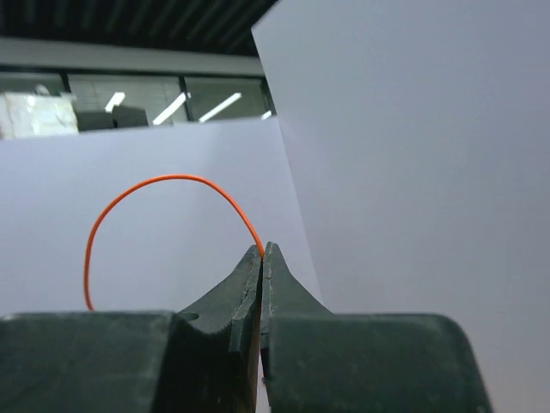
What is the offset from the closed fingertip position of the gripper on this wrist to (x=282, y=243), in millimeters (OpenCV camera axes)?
(22, 82, 859)

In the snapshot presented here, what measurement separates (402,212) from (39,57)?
3.214 meters

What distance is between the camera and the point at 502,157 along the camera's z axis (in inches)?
23.40

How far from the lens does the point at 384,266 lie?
2.814 ft

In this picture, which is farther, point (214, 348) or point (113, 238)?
point (113, 238)

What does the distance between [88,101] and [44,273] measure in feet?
8.916

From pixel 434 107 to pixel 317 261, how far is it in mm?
570

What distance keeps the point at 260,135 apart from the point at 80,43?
2.814 meters

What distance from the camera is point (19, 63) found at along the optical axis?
2.651 m

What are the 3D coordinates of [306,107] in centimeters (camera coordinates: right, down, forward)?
(8.4, -28.5, 96.1)

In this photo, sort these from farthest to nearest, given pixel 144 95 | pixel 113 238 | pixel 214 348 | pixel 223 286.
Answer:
1. pixel 144 95
2. pixel 113 238
3. pixel 223 286
4. pixel 214 348

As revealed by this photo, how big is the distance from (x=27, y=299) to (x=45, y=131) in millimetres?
1737

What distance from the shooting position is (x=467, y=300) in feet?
2.323

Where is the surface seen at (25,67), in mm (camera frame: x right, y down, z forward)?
(-2002, -1124, 2673)

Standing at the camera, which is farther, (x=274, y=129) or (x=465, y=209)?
(x=274, y=129)

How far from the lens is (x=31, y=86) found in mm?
2675

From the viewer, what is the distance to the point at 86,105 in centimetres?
290.9

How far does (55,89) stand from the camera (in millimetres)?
2771

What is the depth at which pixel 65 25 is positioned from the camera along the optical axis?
8.940 feet

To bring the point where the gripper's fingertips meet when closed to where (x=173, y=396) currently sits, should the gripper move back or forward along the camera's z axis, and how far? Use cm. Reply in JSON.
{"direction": "back", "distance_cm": 11.6}

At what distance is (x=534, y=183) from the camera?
1.856 ft

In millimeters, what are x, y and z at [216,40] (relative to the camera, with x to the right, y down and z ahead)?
(-627, -1748, 3497)

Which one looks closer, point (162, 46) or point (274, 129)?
point (274, 129)

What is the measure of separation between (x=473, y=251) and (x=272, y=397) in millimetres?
759

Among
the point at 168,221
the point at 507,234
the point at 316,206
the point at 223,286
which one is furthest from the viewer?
the point at 316,206

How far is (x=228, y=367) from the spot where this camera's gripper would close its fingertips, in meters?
0.094

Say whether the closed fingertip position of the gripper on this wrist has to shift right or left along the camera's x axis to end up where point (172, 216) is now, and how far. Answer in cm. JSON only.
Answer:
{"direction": "left", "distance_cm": 25.2}
